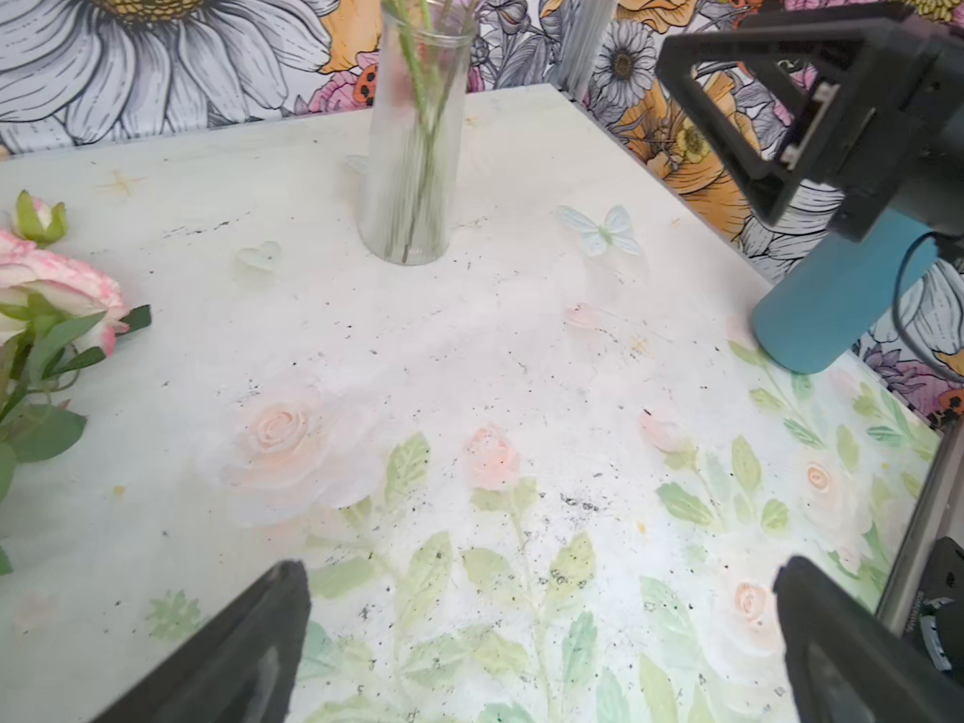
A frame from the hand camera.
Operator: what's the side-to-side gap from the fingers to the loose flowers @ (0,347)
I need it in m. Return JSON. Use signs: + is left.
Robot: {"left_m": 0.334}
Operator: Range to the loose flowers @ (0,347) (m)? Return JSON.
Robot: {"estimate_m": 0.299}
